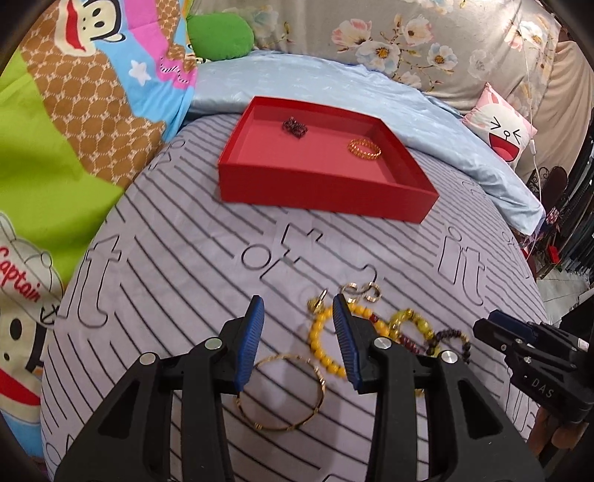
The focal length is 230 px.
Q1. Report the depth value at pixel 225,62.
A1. I'd estimate 62.7 centimeters.

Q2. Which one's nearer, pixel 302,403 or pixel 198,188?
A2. Pixel 302,403.

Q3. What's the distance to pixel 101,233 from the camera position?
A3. It's roughly 17.4 centimeters from the lens.

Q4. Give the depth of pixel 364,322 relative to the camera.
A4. Approximately 9.3 centimeters.

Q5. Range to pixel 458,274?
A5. Pixel 458,274 sits about 22.1 centimeters away.

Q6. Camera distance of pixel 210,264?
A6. Roughly 18.3 centimeters.

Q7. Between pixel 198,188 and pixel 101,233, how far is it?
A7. It's about 12.4 centimeters.

